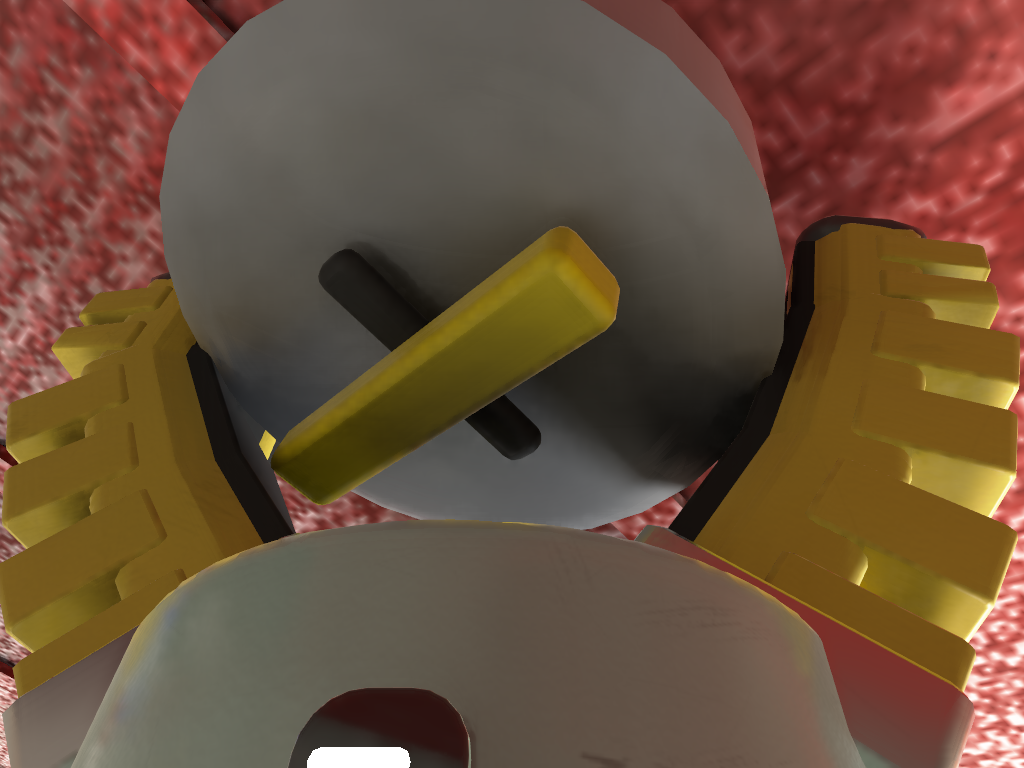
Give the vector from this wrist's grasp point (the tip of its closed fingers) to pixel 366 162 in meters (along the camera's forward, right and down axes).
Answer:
(-0.046, -0.016, -0.014)

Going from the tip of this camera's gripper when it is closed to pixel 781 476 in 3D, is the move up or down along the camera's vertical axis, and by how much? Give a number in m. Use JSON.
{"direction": "down", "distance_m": 0.018}

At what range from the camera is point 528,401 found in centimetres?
8.8

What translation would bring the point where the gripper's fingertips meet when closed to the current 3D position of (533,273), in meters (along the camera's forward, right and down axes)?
(-0.056, 0.002, -0.001)

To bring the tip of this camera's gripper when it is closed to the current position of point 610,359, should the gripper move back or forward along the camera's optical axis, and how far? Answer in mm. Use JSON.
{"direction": "back", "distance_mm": 37}

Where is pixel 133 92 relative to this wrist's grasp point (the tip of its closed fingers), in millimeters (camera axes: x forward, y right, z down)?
(29, -82, -54)

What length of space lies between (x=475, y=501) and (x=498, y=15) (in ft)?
0.21

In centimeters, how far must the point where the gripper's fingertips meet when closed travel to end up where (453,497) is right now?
3.2

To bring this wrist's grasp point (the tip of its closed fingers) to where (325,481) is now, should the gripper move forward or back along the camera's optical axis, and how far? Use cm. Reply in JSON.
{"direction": "back", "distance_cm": 3.3}

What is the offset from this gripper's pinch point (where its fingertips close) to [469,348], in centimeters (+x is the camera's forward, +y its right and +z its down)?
(-5.0, -0.5, 0.6)

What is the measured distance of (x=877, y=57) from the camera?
0.12m

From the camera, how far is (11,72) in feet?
0.49

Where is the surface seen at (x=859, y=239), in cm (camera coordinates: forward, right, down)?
(9.7, 5.0, -2.1)

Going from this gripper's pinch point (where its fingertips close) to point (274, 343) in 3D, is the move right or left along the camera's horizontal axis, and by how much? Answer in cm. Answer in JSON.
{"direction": "left", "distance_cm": 3.2}

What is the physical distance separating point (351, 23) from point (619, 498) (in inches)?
2.63

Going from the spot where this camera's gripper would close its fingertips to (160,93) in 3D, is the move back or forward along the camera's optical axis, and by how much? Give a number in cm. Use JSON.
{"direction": "forward", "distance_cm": 2.1}

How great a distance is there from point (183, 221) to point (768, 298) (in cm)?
7.0

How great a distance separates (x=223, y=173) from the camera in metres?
0.08

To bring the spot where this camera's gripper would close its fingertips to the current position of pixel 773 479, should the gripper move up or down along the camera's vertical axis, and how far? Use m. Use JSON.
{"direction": "down", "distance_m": 0.019}

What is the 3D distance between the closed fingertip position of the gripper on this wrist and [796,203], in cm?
6.3
